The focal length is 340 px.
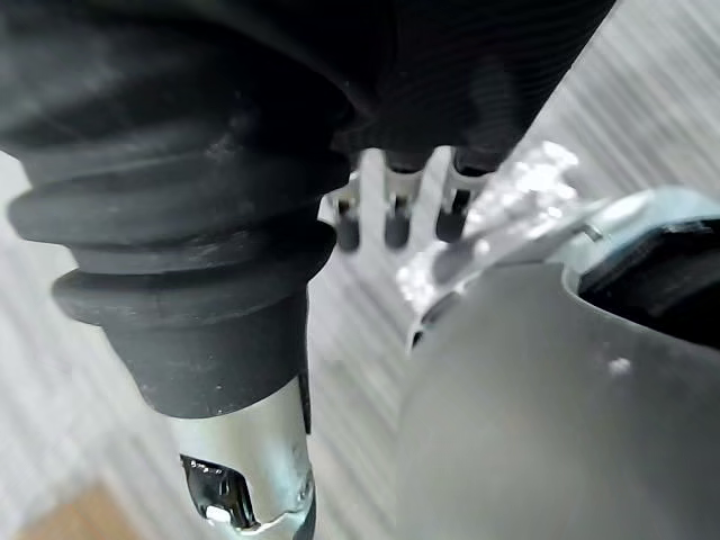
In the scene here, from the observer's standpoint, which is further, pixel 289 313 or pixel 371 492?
pixel 371 492

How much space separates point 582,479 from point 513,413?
0.037 metres

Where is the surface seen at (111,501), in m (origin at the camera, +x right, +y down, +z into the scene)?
(-0.615, 0.563, 0.870)

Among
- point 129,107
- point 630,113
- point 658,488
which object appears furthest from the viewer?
point 630,113

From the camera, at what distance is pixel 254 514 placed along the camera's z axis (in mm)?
83

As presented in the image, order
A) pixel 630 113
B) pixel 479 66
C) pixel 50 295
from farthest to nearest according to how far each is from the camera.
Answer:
1. pixel 50 295
2. pixel 630 113
3. pixel 479 66

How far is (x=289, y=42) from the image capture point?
43 mm

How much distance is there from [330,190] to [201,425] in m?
0.054

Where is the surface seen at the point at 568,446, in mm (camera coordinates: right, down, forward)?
(87, 65, 136)

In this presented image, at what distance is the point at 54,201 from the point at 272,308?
36mm

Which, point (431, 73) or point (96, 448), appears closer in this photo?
point (431, 73)

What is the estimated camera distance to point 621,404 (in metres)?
0.133

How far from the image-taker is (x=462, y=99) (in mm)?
72

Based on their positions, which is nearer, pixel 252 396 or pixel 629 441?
pixel 252 396

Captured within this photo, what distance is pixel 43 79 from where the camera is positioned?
3.9 cm

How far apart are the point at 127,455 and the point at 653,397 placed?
1131 millimetres

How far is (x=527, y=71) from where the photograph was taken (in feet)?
0.207

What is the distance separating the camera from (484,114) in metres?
0.078

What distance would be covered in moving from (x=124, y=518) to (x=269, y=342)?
3.755ft

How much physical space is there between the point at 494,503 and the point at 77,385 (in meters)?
1.121

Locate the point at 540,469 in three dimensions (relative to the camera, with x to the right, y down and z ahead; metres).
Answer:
(0.077, 0.076, 0.139)

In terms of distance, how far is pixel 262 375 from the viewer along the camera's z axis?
68 millimetres

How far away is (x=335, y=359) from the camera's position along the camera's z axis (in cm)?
65.6
